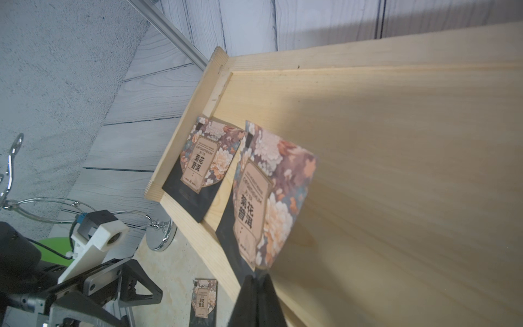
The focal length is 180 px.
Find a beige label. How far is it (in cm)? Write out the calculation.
Pixel: (206, 147)
Endpoints: (189, 186), (209, 139)
Apparent size = sqrt((209 - 189)^2 + (186 - 139)^2) = 51 px
True size ≈ 4.9 cm
Depth = focal length * true size / apparent size = 180 * 4.9 / 51 = 17.3 cm
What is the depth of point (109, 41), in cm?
46.5
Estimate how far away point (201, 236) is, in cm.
15.5
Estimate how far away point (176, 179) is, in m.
0.20
